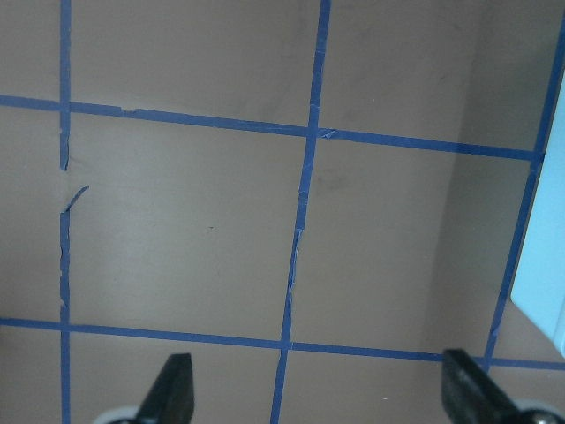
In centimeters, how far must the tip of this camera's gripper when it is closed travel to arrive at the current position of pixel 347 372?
35.0

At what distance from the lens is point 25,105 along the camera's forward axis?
40.3 centimetres

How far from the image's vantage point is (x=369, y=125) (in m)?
0.42

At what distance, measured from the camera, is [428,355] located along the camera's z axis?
0.48 m

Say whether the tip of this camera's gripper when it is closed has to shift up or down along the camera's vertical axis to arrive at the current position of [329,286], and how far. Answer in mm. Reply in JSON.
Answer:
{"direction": "down", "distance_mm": 25}

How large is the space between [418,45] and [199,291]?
341 millimetres

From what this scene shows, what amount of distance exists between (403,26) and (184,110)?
9.01 inches

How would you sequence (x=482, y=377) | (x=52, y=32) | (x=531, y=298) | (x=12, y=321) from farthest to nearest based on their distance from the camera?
1. (x=12, y=321)
2. (x=531, y=298)
3. (x=52, y=32)
4. (x=482, y=377)

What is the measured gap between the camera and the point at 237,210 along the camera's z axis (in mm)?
433

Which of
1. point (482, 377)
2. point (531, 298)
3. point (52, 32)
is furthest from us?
point (531, 298)

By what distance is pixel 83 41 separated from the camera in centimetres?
39.2

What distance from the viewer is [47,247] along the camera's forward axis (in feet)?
1.43

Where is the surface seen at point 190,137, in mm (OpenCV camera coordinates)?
(-95, -75, 415)

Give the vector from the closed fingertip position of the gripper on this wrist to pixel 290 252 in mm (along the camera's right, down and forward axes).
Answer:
(-6, -14, 285)

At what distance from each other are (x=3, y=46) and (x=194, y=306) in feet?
1.05

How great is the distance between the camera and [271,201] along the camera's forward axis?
43.2 centimetres

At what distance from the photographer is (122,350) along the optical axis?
18.31 inches

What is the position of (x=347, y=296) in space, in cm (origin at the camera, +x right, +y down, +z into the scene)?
(7.0, 9.4, 45.8)

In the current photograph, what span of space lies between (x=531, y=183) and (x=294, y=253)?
263 mm

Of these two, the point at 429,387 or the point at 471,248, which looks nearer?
the point at 471,248

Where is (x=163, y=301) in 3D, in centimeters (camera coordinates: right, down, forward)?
(-13.3, 9.9, 45.4)

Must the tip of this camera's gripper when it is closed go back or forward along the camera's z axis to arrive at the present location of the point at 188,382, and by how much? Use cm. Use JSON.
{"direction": "back", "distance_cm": 2.2}

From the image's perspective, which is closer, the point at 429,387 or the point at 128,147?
the point at 128,147

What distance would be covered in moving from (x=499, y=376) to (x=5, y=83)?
2.047 feet

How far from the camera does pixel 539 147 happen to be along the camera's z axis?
427mm

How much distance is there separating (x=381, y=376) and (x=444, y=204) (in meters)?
0.21

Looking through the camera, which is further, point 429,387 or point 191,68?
point 429,387
